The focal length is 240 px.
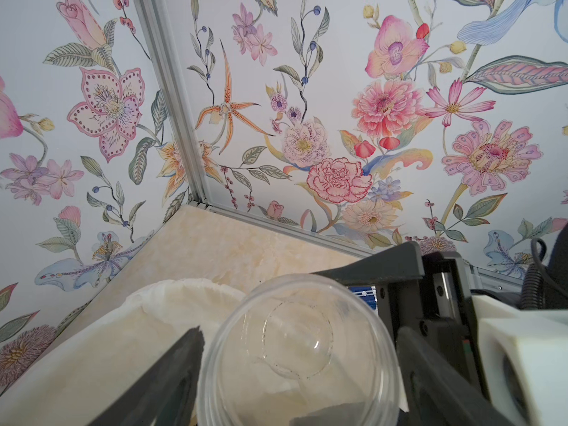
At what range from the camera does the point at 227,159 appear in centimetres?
66.8

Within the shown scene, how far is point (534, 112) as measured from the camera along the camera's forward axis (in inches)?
14.12

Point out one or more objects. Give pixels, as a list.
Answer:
- jar (300, 354)

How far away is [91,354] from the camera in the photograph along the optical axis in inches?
7.99

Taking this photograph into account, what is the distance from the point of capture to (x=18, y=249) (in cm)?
40.1

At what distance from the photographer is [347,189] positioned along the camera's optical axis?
588 millimetres

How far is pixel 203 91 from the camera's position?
0.56 m

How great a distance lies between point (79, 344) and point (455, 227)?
666 millimetres

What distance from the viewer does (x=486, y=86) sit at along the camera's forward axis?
36.3 centimetres

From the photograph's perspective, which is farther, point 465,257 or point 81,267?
point 465,257

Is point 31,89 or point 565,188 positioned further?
point 565,188

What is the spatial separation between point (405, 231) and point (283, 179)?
1.141 feet

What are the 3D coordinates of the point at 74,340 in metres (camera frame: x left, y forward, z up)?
(0.160, 0.199, -0.092)

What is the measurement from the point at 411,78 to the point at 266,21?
276mm

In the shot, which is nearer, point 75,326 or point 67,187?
point 67,187

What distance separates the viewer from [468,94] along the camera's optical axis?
1.240ft

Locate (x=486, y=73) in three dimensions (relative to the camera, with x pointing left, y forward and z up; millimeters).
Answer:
(-324, 353, 208)

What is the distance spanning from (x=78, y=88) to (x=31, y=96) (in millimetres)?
66
